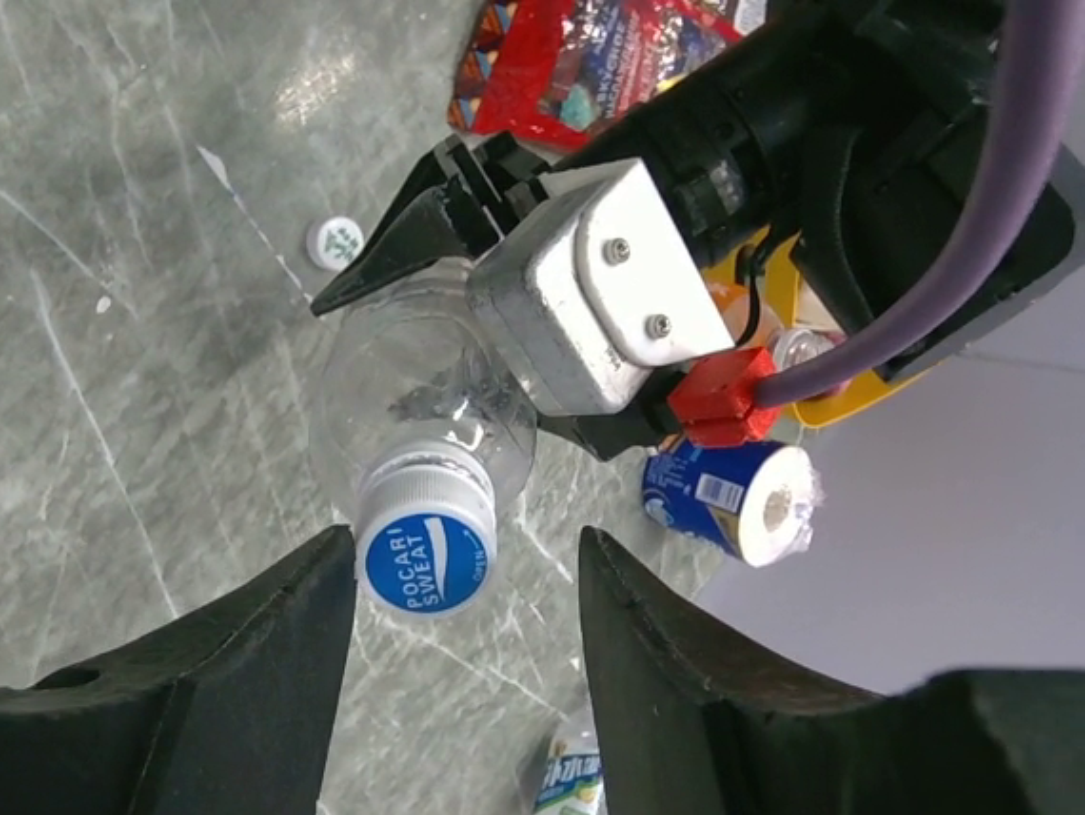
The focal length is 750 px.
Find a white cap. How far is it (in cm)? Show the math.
Location: (427, 503)
Endpoints: (425, 442), (425, 616)
Apparent span = 616 − 442 = 174 px
Real span ≈ 3.7 cm
Distance from the camera = focal length × real span / apparent span = 750 × 3.7 / 174 = 15.9 cm
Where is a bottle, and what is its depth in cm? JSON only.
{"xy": [423, 419], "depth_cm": 18.3}
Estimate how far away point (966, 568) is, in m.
0.675
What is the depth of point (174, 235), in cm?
36.8
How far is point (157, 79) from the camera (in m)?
0.344
